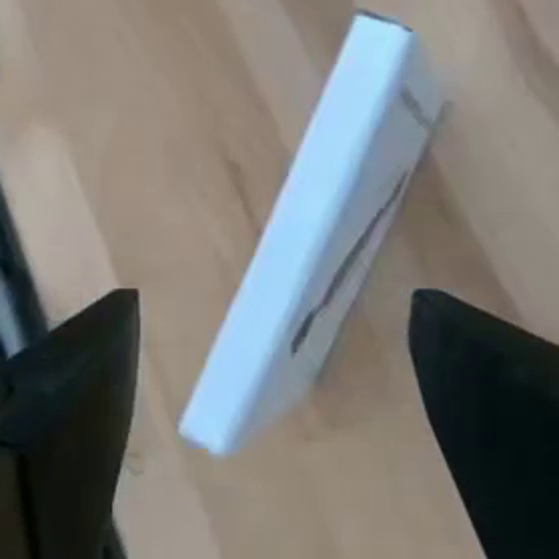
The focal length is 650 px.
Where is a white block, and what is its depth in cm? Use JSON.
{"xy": [375, 119], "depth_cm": 15.3}
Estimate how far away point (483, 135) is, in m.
0.22
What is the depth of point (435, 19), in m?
0.23
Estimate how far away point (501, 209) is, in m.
0.21
